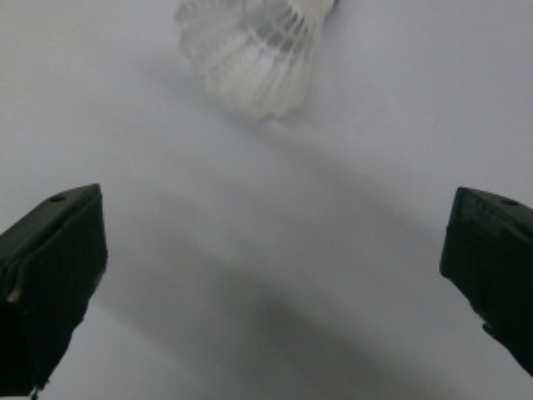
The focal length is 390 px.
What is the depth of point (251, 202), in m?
0.160
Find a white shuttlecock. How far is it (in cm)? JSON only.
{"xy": [258, 36], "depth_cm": 18.6}
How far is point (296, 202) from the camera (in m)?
0.160
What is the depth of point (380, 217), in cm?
15.8
